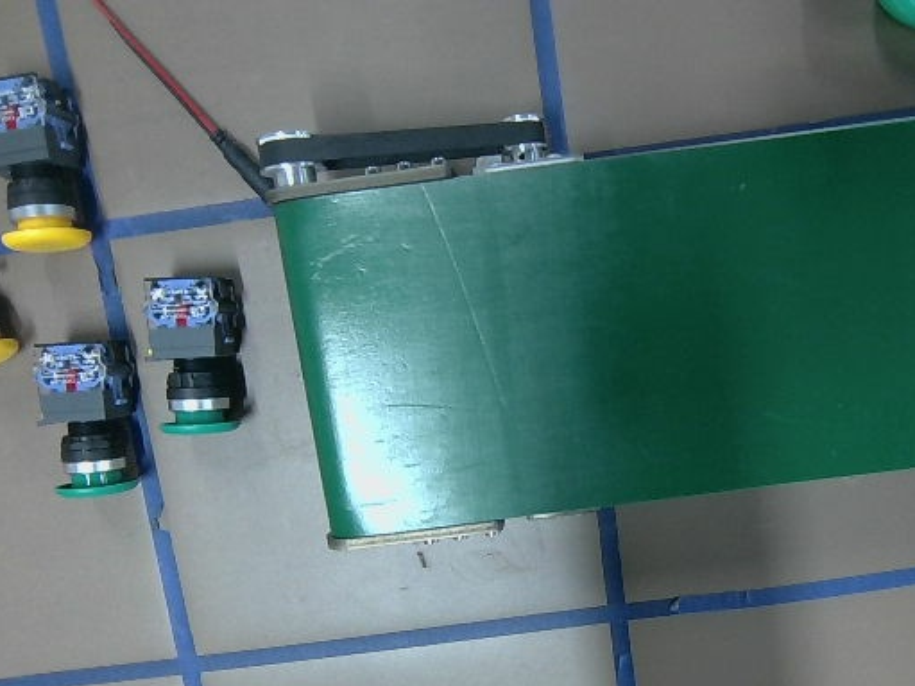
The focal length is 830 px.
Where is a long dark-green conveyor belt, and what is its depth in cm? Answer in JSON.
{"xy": [717, 305], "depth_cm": 35.6}
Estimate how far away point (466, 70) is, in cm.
40.9
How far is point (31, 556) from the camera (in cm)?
45.5
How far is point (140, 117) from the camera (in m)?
0.416
